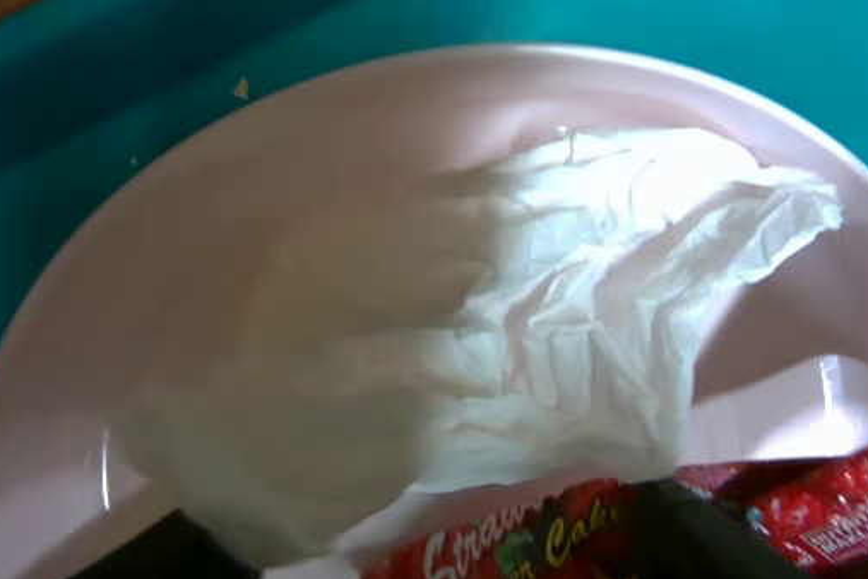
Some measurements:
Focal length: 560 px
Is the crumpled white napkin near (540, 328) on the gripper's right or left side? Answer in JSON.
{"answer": "right"}

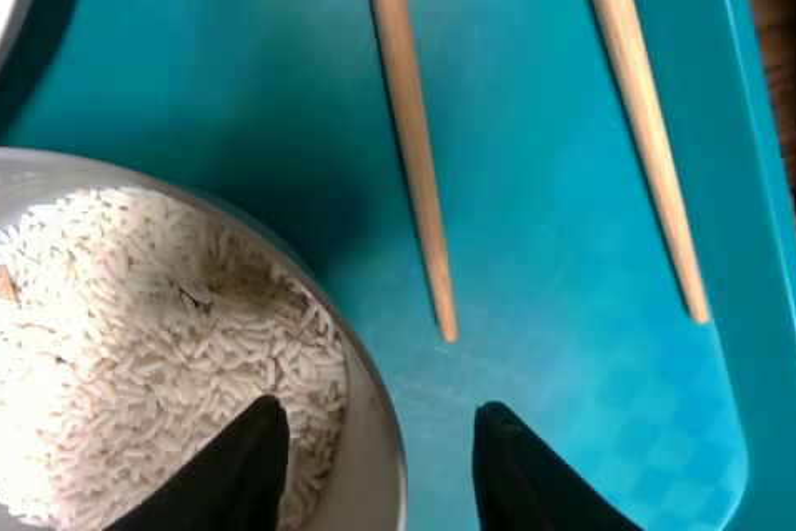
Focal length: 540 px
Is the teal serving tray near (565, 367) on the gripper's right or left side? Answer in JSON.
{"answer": "right"}

